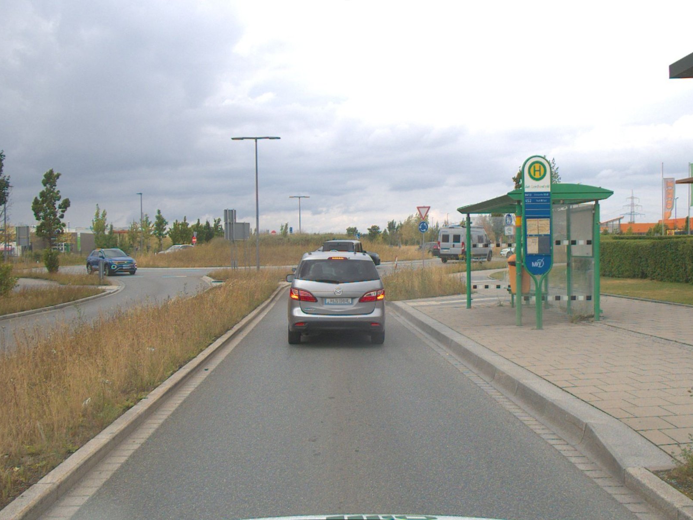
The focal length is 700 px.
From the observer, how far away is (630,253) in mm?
26588

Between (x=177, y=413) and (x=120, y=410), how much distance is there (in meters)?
0.83

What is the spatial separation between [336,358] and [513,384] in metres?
3.27

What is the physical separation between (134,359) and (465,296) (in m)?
14.2

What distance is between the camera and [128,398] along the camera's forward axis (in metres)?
6.88

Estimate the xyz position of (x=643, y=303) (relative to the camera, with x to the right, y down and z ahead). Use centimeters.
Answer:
(686, 96, 1614)

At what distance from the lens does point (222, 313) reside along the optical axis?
14411 mm

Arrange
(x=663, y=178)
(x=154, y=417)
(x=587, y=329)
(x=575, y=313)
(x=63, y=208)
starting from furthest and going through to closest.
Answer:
(x=663, y=178)
(x=63, y=208)
(x=575, y=313)
(x=587, y=329)
(x=154, y=417)

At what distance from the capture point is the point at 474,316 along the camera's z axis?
15.2 metres

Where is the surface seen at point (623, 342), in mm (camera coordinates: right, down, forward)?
(4037, 1152, 10217)

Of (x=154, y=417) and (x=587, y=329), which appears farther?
(x=587, y=329)

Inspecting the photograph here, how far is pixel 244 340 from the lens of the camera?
12956 millimetres

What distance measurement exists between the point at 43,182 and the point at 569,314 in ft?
114

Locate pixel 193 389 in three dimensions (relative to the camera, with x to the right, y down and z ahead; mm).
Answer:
(-1784, 1439, 8145)

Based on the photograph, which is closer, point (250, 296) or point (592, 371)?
point (592, 371)

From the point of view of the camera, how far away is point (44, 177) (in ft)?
133

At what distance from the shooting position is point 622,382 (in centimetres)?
740

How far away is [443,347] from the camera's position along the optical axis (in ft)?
39.7

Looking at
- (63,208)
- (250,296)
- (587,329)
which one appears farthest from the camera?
(63,208)

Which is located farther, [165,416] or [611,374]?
[611,374]

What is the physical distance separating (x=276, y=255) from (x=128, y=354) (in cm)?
4256

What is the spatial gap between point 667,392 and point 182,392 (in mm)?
5093

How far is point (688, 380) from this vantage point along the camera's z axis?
7.28 meters
